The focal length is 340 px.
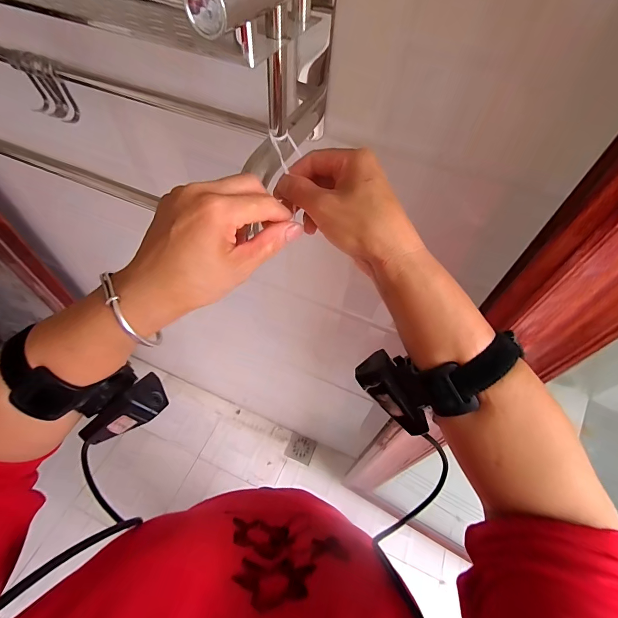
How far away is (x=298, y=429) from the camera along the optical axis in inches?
54.82

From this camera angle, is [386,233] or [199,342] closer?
[386,233]

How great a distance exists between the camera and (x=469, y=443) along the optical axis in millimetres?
233

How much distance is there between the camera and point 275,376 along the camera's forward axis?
146.6 centimetres

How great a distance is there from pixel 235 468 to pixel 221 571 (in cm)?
116.9

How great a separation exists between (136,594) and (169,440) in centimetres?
124.5

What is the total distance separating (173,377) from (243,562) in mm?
1332

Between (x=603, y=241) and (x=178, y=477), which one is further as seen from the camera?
(x=178, y=477)

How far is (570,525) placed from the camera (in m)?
0.204

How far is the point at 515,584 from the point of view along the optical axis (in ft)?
0.630

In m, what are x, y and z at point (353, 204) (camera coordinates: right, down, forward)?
(0.029, -0.068, 0.223)

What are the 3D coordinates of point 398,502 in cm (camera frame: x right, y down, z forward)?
(30.3, 65.2, 114.8)

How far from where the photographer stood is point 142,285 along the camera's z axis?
0.211 metres

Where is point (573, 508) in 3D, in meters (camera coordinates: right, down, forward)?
(0.160, 0.121, 0.206)

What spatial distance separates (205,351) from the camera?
149.1 cm

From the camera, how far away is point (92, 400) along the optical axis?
0.820 ft

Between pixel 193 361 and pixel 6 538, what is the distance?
128.5 cm

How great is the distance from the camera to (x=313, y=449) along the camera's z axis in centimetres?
137.2

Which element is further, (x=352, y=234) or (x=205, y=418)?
(x=205, y=418)

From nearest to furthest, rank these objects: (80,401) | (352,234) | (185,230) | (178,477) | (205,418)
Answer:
(185,230)
(352,234)
(80,401)
(178,477)
(205,418)

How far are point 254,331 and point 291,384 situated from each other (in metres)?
0.284

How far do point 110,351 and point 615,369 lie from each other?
1.898m

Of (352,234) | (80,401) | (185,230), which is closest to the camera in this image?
(185,230)
